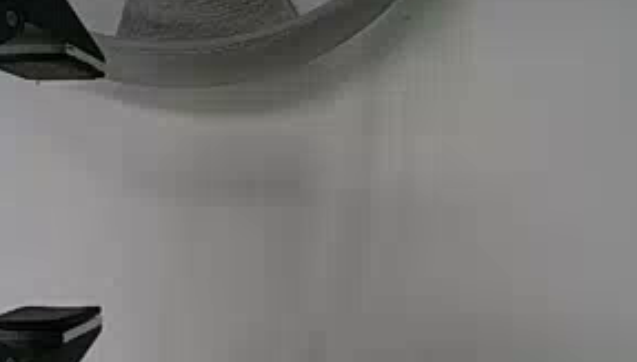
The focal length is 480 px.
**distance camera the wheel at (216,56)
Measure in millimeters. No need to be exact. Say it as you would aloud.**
two hundred twelve millimetres

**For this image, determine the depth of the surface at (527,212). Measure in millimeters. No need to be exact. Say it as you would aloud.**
two hundred sixty-three millimetres

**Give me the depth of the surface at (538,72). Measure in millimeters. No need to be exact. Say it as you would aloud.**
two hundred seventy millimetres

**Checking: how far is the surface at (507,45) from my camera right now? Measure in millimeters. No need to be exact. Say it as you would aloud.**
two hundred seventy millimetres

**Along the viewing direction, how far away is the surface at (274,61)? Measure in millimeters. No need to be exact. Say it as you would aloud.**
two hundred twenty-five millimetres

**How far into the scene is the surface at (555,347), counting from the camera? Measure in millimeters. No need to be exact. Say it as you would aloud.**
two hundred fifty-eight millimetres

